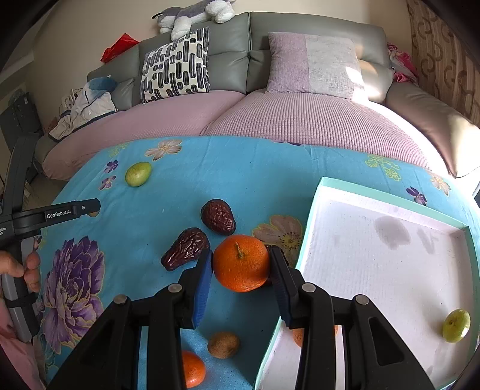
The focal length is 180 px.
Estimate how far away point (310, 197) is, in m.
0.227
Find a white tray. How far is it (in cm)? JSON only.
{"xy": [380, 245], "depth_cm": 16.0}
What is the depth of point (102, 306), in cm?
14.3
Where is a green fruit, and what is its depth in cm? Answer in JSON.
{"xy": [139, 172], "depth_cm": 27.3}
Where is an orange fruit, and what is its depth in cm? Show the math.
Pixel: (240, 264)
Endpoints: (241, 234), (241, 292)
Apparent size = 292 - 234 = 58 px
Physical size ≈ 3.7 cm
Depth = focal length * physical size / apparent size = 180 * 3.7 / 58 = 11.5 cm
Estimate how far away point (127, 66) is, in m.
0.851
